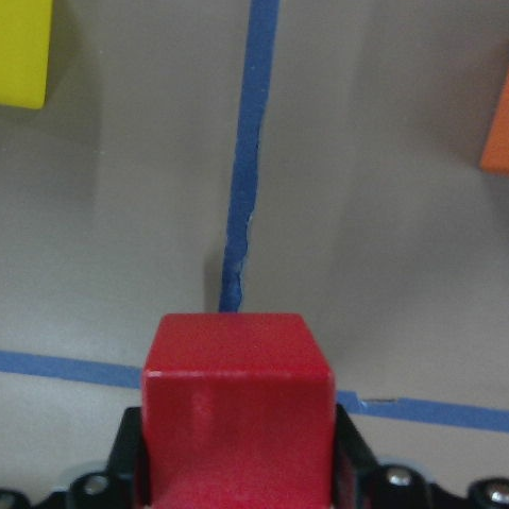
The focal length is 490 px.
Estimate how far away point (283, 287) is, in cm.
19.4
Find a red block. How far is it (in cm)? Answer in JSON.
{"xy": [239, 387], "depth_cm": 12.9}
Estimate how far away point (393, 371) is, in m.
0.20
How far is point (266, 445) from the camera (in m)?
0.13
